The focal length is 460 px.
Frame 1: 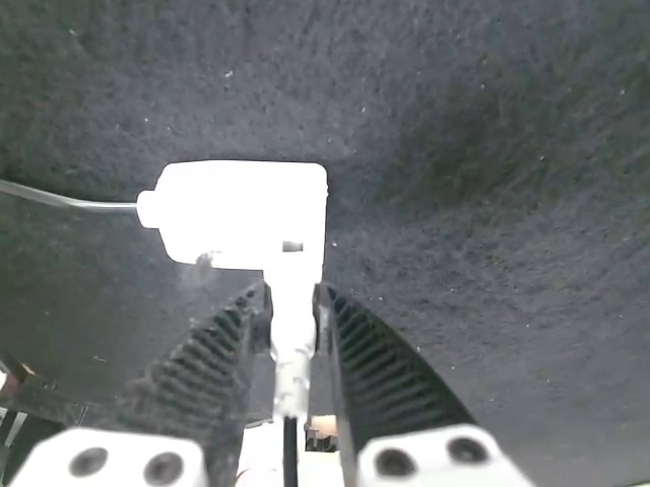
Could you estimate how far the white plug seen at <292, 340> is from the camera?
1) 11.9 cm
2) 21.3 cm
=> 1
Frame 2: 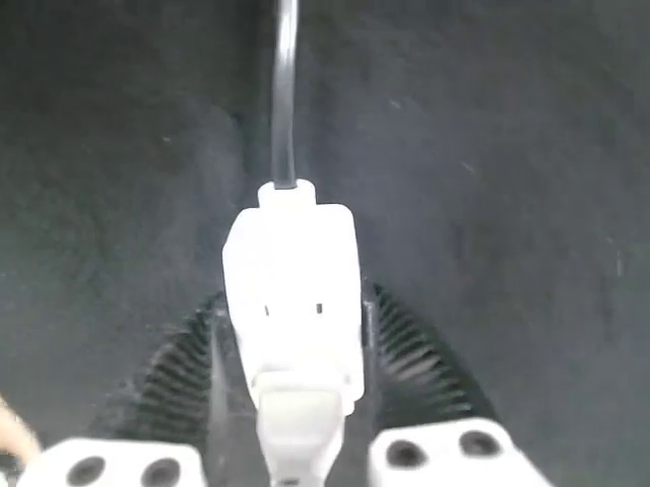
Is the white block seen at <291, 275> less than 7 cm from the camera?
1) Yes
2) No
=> 2
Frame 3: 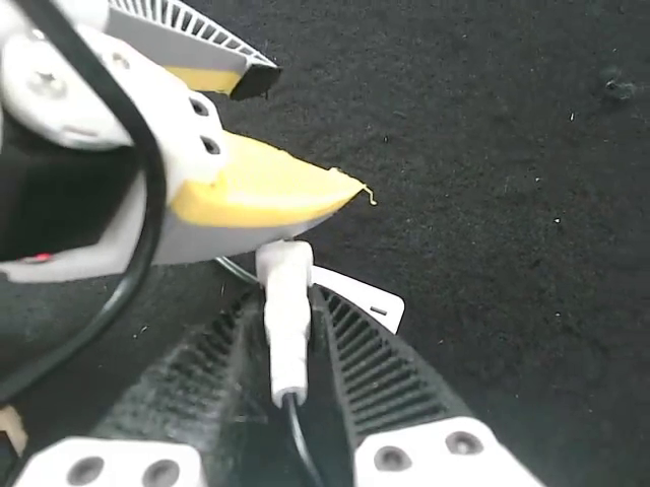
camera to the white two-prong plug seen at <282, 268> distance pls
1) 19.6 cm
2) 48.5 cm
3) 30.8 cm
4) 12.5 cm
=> 4
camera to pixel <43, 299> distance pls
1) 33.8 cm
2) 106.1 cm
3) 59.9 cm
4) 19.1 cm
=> 4
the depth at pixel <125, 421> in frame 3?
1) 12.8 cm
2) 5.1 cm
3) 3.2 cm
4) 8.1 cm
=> 4
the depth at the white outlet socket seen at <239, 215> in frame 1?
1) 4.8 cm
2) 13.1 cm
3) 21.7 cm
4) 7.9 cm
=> 2
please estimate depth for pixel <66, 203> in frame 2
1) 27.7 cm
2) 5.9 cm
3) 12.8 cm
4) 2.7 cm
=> 3
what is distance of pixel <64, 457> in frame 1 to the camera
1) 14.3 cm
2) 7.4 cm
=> 2
